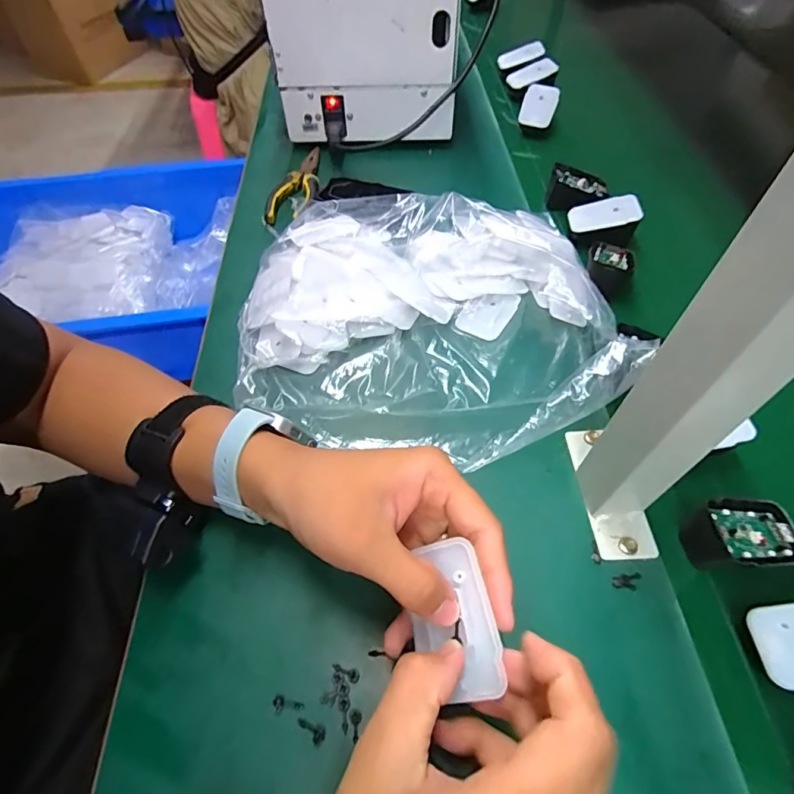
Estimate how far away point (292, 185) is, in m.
0.546
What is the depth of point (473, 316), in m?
0.384
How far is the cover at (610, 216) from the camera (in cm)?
49.7
